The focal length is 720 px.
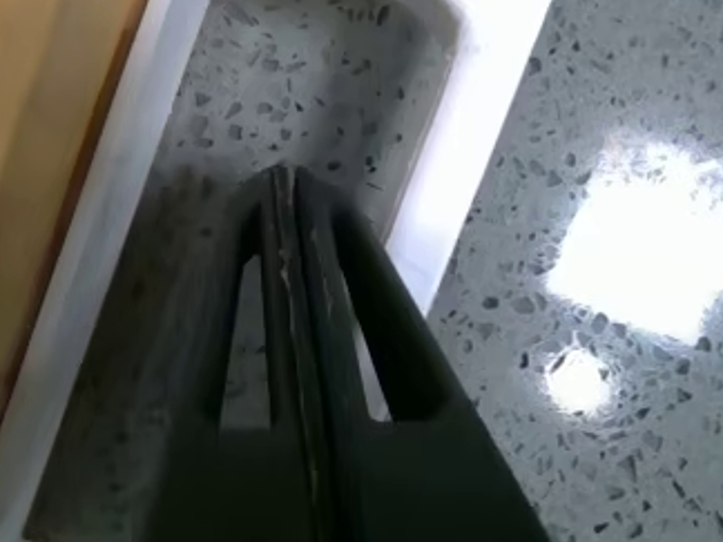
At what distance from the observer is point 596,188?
15.7 cm

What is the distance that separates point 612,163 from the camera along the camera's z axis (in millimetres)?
157

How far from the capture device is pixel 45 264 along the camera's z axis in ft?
0.318

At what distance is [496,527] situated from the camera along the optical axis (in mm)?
82

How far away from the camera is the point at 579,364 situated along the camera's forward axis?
0.162 meters

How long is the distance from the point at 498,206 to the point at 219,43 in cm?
6.7

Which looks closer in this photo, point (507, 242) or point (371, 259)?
point (371, 259)

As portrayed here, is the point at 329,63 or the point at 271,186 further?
the point at 329,63

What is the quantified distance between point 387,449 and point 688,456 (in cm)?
10.1

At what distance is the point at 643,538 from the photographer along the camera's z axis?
0.167 metres

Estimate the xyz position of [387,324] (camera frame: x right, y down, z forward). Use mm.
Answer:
(3, 8, 108)

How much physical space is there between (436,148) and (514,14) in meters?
0.022

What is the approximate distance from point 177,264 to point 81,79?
0.231 ft

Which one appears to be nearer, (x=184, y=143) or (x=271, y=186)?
(x=271, y=186)

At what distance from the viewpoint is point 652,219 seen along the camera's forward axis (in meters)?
0.159

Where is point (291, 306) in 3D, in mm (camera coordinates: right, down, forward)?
(-11, 5, 108)

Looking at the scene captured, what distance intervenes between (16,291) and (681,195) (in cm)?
13.0

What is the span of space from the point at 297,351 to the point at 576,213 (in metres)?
0.080

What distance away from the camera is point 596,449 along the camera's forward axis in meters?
0.164

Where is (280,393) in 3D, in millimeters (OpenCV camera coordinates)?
(-11, 16, 97)

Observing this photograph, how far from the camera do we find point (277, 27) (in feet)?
0.484
